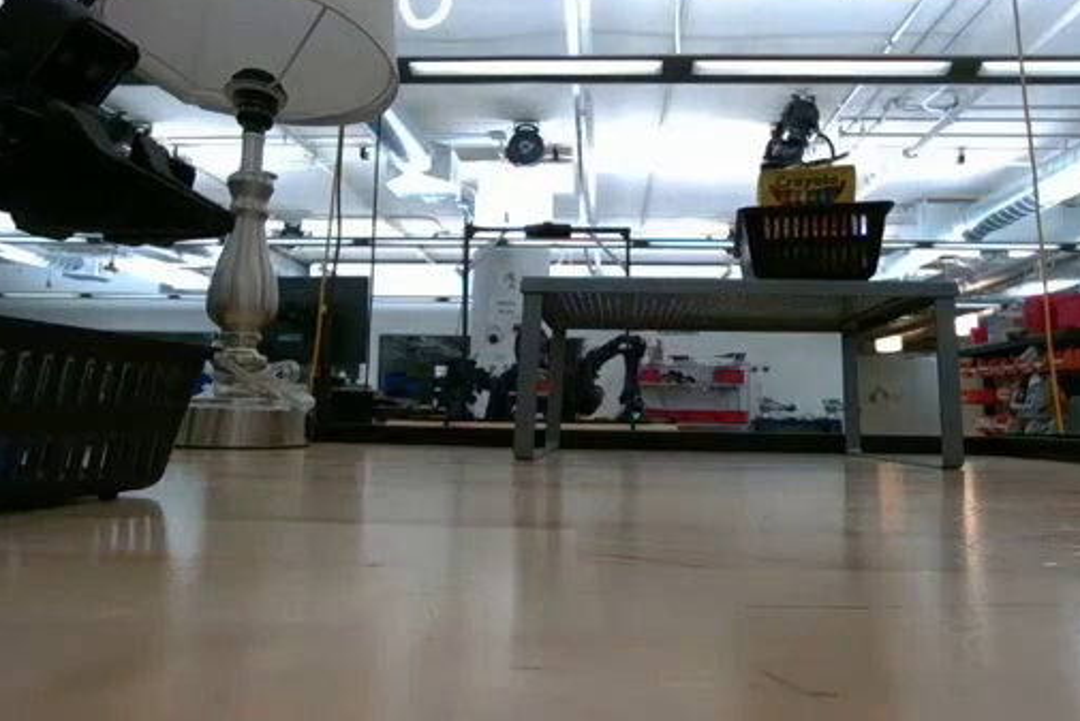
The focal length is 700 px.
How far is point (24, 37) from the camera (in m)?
0.329
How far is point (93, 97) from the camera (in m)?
0.373
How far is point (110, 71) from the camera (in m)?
0.372
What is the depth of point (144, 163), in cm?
37.1
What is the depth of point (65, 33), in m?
0.330
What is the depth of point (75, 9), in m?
0.334
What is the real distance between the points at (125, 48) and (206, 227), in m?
0.119
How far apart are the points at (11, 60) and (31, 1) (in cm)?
3.0
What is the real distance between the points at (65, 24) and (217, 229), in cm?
11.2
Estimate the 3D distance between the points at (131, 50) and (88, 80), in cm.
2.7
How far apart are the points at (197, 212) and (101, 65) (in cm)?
10.6
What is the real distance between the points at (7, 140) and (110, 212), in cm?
4.7
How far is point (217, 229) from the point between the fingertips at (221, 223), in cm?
1.3
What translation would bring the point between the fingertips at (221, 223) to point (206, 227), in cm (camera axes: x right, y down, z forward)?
0.0, 0.4, -1.4
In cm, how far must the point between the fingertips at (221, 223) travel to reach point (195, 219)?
1.6
